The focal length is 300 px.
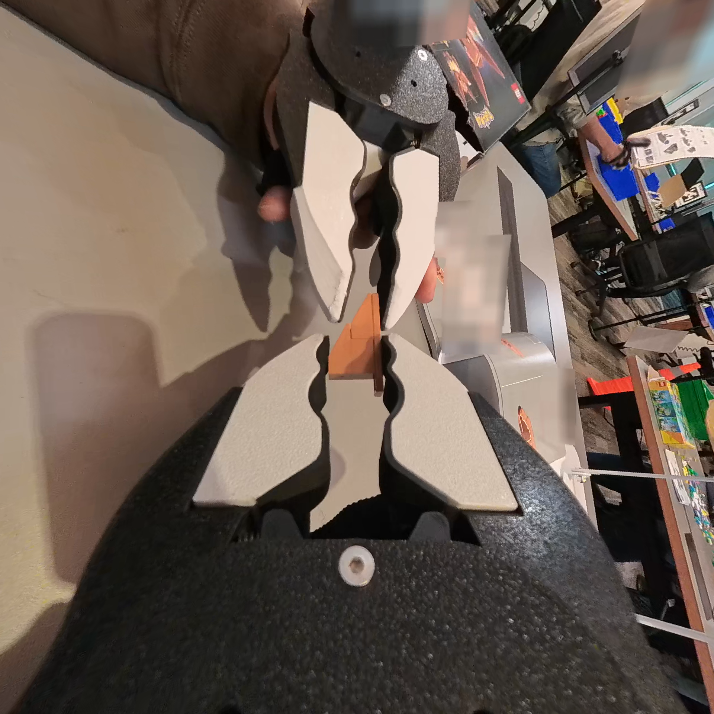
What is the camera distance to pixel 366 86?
0.135 metres

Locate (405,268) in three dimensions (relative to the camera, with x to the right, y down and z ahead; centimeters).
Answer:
(2.2, -4.0, 13.7)

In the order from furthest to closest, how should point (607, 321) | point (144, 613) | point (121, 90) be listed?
point (607, 321) → point (121, 90) → point (144, 613)

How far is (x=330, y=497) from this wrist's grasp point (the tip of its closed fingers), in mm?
124

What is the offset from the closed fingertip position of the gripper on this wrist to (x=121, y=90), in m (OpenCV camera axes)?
(-0.151, -0.163, 0.048)

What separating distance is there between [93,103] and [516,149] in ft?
7.423

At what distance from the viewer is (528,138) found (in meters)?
1.636

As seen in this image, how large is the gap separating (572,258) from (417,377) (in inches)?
174.18

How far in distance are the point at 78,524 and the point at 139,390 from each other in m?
0.063

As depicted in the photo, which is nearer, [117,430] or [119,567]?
[119,567]

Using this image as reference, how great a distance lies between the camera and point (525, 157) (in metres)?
1.863

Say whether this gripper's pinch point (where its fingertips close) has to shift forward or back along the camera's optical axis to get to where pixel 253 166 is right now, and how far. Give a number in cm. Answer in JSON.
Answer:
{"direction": "forward", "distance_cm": 9.6}

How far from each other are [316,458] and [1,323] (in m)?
0.170

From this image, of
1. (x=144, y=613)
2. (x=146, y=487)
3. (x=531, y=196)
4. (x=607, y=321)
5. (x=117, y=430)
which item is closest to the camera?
(x=144, y=613)

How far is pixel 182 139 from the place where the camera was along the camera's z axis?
208mm

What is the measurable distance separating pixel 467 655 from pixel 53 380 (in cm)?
19.0

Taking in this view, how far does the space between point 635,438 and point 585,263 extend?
3.173 m

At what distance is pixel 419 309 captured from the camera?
311mm

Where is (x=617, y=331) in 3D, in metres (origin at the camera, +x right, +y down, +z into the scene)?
(3.344, -0.332, 3.845)

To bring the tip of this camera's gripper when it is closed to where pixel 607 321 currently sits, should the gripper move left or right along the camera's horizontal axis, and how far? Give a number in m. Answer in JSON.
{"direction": "right", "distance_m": 3.109}

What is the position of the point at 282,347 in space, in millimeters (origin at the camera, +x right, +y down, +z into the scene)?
(-53, -7, 214)

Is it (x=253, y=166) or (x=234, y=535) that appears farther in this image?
(x=253, y=166)

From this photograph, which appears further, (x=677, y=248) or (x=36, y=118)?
(x=677, y=248)

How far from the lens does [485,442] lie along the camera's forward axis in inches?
3.07

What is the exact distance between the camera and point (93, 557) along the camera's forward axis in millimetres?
53

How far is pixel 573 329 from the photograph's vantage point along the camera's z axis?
9.698 feet

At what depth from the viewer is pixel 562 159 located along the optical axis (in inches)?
158.67
